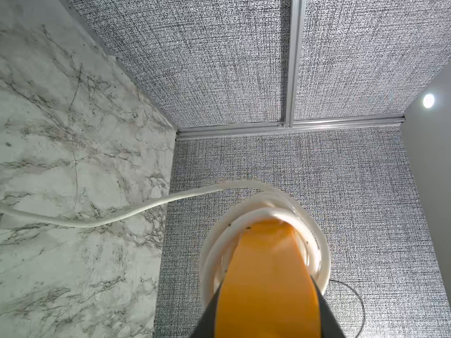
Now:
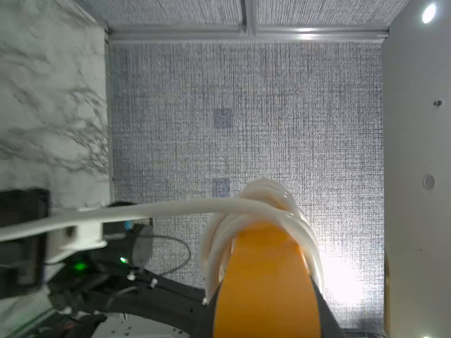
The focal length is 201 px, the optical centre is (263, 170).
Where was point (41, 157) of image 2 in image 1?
[121, 232]
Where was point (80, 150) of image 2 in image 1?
[147, 226]
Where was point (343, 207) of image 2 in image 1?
[396, 283]
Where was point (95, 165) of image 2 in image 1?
[154, 240]
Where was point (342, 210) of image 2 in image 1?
[395, 287]
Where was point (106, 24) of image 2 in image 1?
[177, 127]
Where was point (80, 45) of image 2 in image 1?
[160, 143]
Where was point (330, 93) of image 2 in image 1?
[361, 168]
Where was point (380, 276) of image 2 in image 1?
out of view
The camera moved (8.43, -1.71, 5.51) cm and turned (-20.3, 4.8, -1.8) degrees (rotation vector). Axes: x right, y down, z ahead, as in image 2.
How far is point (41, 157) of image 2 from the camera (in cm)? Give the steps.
Same point in image 1: (121, 232)
Lens distortion: small
Corrected for the turn = (121, 232) rotated by (20.3, -4.8, 1.8) degrees = (100, 156)
Parallax in x = 100 - 41 = 59 px
Pixels from centre = 100 - 263 = -163 px
Depth = (focal length * move right - pixels from centre * move ahead) / parallax = (201 * 8.43 - (-163) * 5.51) / 59 = (1694.43 - (-898.13)) / 59 = 2592.56 / 59 = 43.9 cm
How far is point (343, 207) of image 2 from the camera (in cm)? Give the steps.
Same point in image 1: (396, 283)
Lens distortion: small, but non-square pixels can throw off triangulation
Estimated depth: about 73.3 cm
